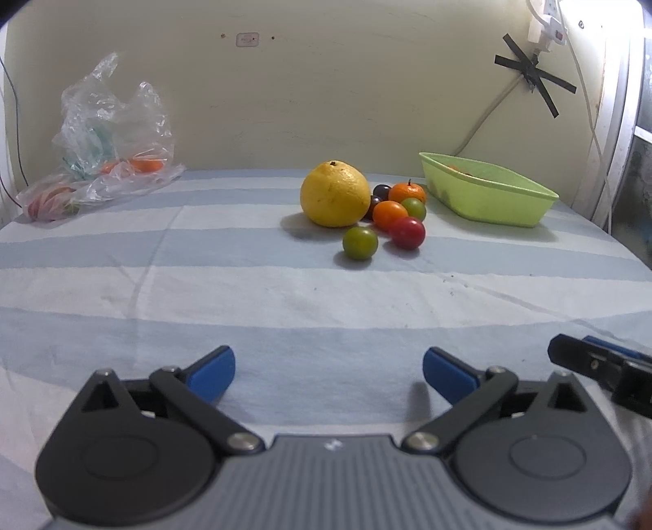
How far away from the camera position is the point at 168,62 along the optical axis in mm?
326

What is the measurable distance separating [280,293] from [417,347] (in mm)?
93

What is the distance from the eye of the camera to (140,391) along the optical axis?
0.266 feet

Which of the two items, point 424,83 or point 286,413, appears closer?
point 286,413

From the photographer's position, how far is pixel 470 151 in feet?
1.564

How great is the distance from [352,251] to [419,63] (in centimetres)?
37.3

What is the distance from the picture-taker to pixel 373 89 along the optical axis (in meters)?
0.402

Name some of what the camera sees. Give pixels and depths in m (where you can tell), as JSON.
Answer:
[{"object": "clear plastic bag", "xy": [109, 142]}, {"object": "mandarin", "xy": [407, 191], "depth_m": 0.304}, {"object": "red tomato", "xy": [407, 232], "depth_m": 0.247}, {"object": "green basket", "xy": [489, 200], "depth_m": 0.303}, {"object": "large yellow citrus", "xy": [334, 193], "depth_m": 0.249}, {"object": "orange tomato", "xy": [388, 214], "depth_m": 0.267}]

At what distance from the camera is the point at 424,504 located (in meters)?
0.041

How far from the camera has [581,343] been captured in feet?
0.407

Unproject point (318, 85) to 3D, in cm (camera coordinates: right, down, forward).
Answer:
(-2.1, -29.4, 39.2)

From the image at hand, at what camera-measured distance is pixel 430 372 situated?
5.03 inches

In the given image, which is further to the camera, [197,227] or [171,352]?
[197,227]

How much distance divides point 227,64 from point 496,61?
0.447 metres

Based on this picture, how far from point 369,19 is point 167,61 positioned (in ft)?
1.034

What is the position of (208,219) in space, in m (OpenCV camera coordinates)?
(-0.122, -0.059, 0.279)

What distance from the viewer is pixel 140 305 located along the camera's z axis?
0.176 meters

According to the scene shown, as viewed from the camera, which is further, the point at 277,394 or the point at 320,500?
the point at 277,394
